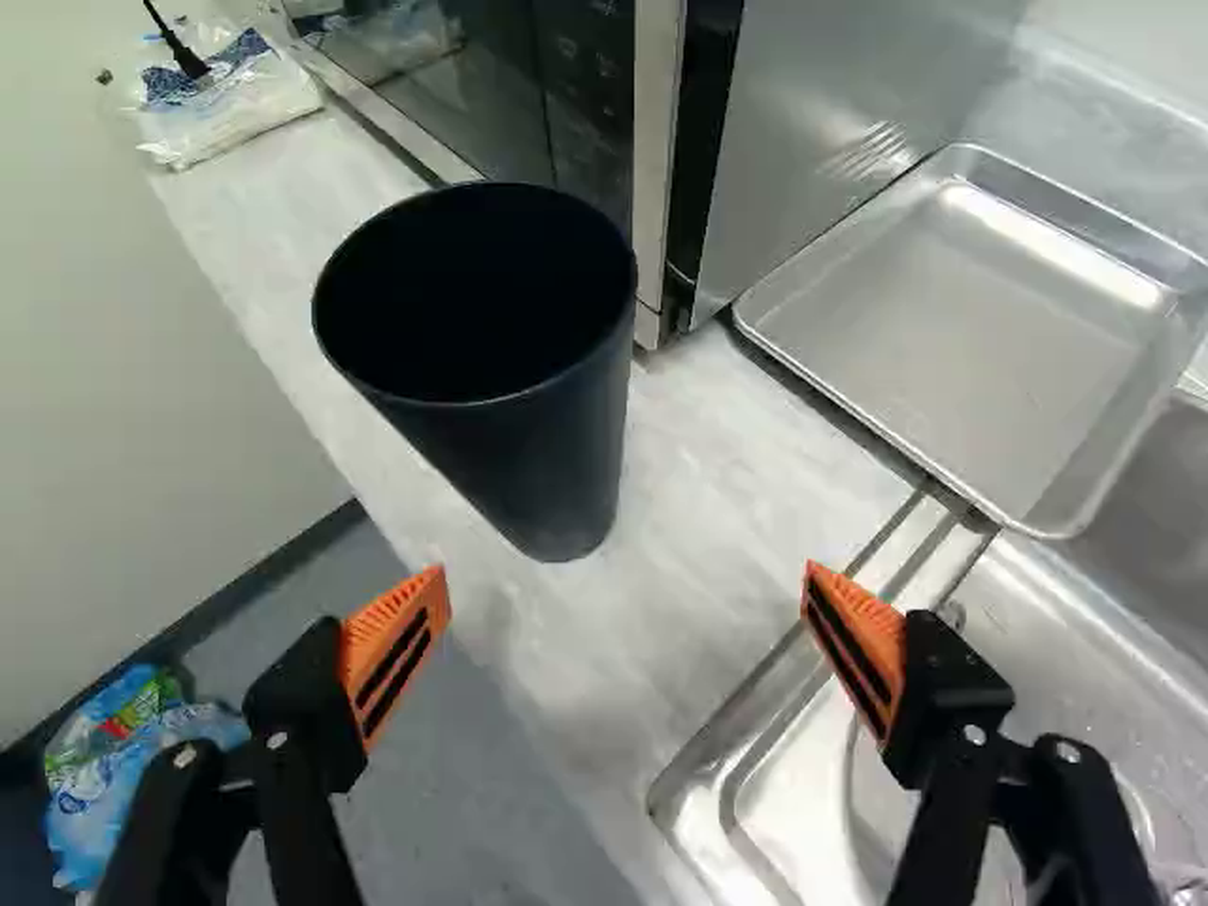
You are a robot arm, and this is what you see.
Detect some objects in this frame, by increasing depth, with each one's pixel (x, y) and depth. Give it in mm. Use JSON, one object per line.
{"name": "black cup", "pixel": [489, 323], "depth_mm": 184}
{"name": "microwave oven", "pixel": [721, 136], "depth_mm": 187}
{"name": "metal baking tray", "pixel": [1012, 333], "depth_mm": 320}
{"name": "clear plastic bag", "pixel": [251, 87], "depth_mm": 425}

